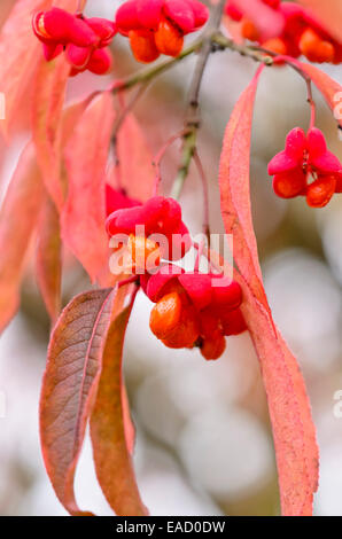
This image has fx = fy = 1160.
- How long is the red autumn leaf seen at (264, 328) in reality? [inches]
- In the real world, the longest dimension of the red autumn leaf seen at (264, 328) is about 3.0 in.
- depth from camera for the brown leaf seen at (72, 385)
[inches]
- From where the picture was taken, the brown leaf seen at (72, 385) is about 8.5 in away.
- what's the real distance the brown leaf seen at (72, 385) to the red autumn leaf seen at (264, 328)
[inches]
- The segment joining the brown leaf seen at (72, 385) and the red autumn leaf seen at (264, 328) has a length of 1.5 in.
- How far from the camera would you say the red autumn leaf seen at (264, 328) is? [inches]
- The distance from the camera to the red autumn leaf seen at (264, 328) is 8.4 in.
